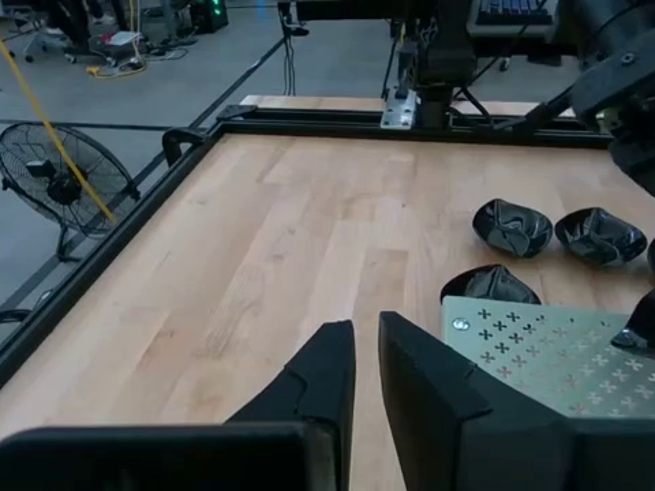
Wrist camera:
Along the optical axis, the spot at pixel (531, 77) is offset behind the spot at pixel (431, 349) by 2892 millimeters.
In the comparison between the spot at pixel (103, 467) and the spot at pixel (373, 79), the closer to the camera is the spot at pixel (103, 467).
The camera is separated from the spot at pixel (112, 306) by 471 millimeters.
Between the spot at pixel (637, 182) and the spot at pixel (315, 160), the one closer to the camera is the spot at pixel (637, 182).
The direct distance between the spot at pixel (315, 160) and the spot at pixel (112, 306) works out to 373 millimeters.
